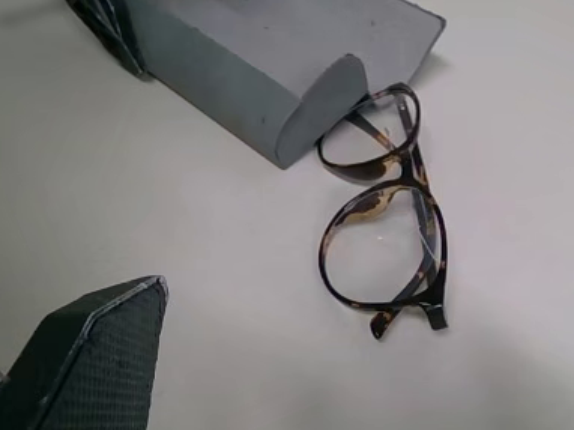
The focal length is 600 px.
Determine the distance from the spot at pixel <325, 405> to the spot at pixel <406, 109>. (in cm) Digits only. 15.9
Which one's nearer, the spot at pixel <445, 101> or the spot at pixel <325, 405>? spot at pixel <325, 405>
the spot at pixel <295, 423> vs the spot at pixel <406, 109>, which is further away spot at pixel <406, 109>
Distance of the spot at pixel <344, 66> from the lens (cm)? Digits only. 26.6
